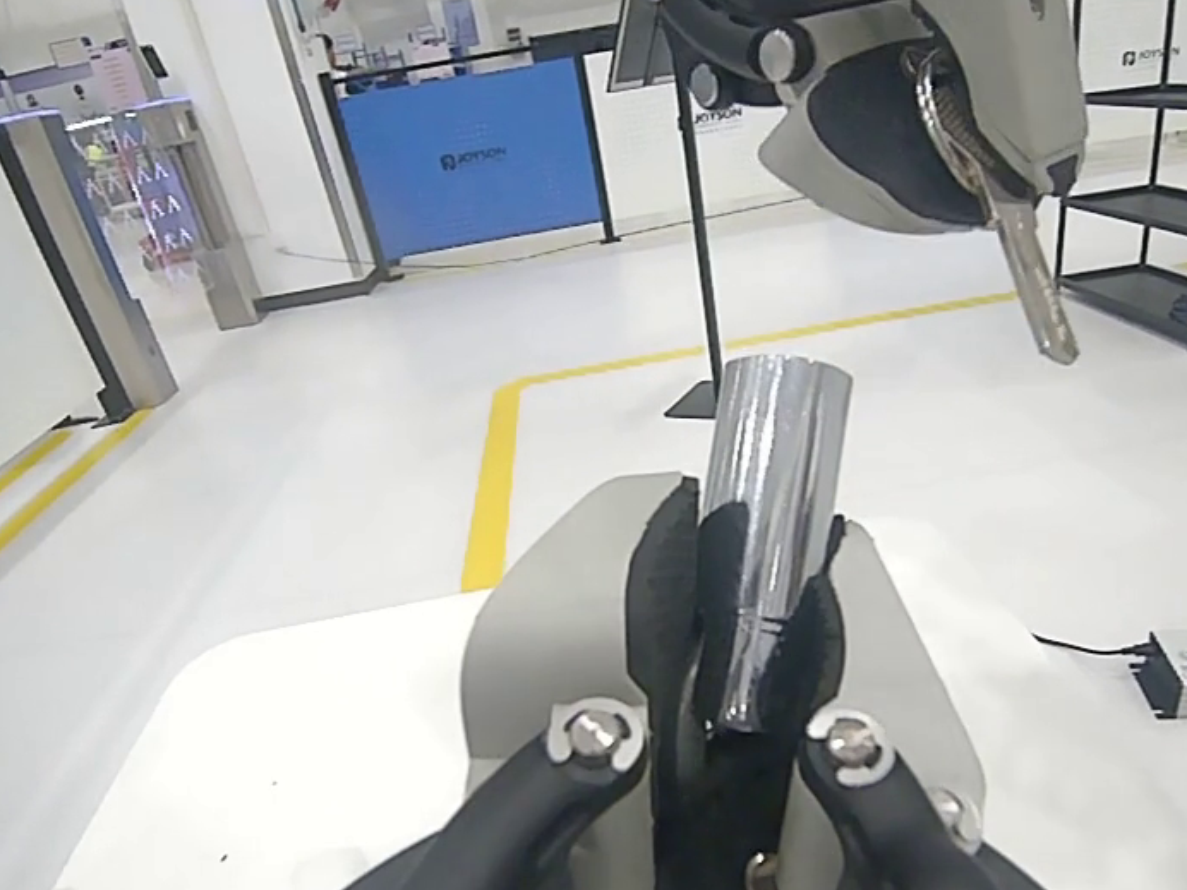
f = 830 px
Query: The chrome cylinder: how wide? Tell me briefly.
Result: Looks like 17 mm.
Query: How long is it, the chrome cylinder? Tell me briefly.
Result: Roughly 49 mm at its longest.
